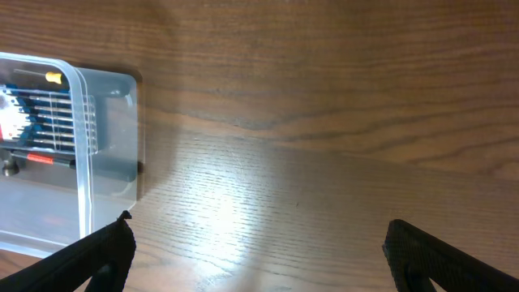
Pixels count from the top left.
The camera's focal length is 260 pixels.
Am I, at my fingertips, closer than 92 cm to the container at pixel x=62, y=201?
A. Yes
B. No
A
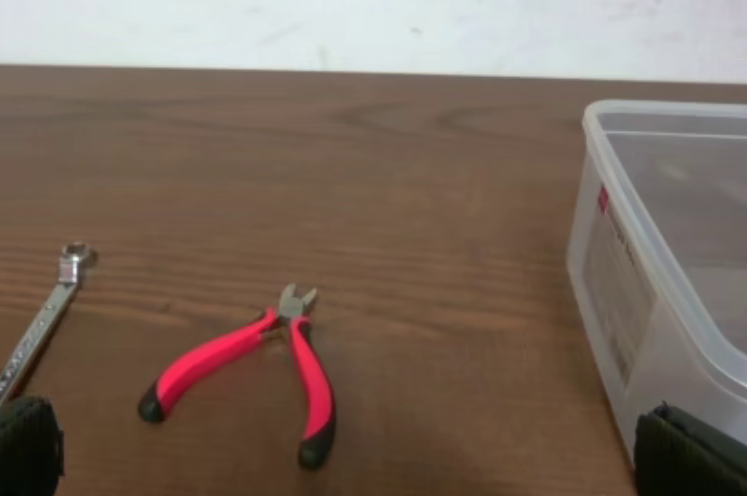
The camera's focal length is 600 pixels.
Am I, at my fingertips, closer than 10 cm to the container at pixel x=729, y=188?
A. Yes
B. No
B
